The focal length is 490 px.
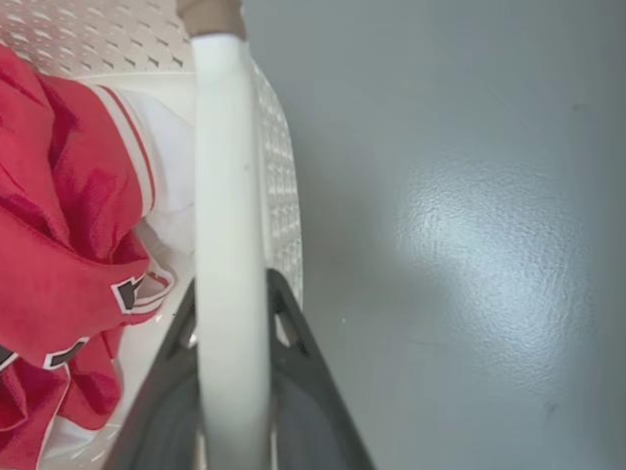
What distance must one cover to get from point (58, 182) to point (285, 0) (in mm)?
189

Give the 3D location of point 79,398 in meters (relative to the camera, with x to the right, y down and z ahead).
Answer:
(-0.109, 0.077, 0.212)

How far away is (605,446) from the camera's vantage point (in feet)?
0.918

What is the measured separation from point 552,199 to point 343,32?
0.144 meters

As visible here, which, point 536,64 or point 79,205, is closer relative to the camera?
point 79,205

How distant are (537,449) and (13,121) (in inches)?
11.85

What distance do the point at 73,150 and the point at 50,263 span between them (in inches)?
1.80

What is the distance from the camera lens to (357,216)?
0.954 feet

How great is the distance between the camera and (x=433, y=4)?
284 millimetres

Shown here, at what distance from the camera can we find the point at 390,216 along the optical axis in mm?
289

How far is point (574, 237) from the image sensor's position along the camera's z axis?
27.8cm

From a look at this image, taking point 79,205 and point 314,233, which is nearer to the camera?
point 79,205

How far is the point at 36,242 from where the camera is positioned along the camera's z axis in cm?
15.4

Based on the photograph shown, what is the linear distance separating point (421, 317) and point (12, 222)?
218 millimetres

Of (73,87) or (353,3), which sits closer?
(73,87)

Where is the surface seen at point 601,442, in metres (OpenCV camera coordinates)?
(0.148, 0.108, 0.280)

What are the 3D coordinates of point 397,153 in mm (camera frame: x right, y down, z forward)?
(46, -45, 288)

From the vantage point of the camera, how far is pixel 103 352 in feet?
0.694

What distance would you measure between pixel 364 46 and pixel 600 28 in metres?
0.115

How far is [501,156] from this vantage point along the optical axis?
281 mm

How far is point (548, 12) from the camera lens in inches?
10.87
